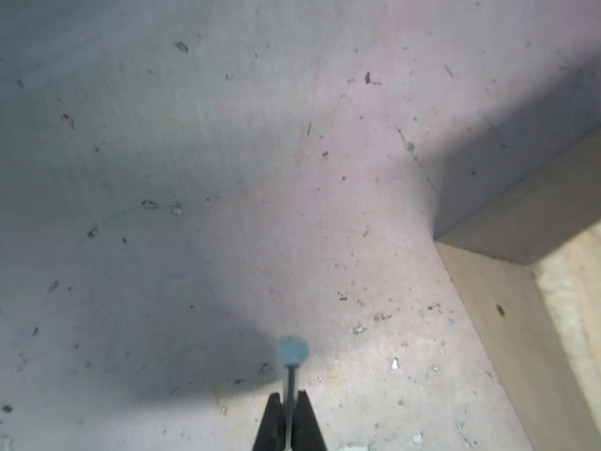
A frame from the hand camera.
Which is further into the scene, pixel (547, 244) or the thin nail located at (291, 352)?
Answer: thin nail located at (291, 352)
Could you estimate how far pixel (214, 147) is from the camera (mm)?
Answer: 92
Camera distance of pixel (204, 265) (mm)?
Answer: 95
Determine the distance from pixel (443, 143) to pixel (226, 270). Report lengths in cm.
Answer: 9.0
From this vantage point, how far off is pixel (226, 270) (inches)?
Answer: 3.8
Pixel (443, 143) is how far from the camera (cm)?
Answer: 10.3
